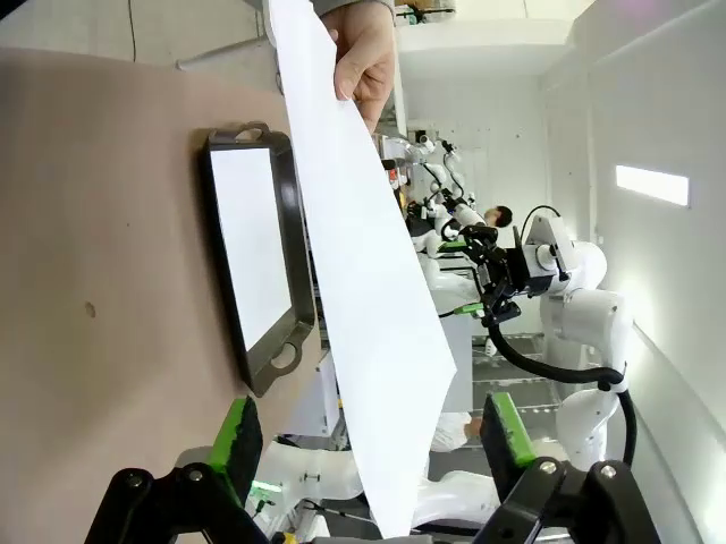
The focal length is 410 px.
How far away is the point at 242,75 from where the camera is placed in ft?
7.76

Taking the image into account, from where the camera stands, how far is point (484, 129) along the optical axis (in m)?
4.90

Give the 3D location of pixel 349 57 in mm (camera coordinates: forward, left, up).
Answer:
(273, 10, 161)

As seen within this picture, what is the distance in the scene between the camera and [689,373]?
192.5 cm

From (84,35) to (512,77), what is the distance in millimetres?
4866

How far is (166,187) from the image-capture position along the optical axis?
0.43 meters

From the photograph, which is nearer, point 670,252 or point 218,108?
point 218,108

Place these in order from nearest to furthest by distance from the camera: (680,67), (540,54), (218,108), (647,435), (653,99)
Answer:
(218,108)
(680,67)
(653,99)
(647,435)
(540,54)

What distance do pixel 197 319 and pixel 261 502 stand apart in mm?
530

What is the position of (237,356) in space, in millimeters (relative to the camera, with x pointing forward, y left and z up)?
(560, 179, -116)

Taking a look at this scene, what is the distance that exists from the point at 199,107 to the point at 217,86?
6.4 cm

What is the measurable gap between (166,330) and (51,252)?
6.93 inches

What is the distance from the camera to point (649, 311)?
8.338ft

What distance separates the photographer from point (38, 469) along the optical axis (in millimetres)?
226

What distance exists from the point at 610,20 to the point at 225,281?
3.34 m

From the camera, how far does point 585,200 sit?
12.346 feet

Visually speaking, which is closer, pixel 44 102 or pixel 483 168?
pixel 44 102

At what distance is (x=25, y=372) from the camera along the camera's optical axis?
23.5 centimetres

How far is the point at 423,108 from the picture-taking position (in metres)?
4.94

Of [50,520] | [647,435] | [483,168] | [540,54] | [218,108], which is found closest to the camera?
[50,520]

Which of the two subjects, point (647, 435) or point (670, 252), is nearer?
point (670, 252)

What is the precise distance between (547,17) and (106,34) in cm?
424.2

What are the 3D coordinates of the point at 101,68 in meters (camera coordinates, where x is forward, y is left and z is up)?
(0.310, 0.259, 0.205)
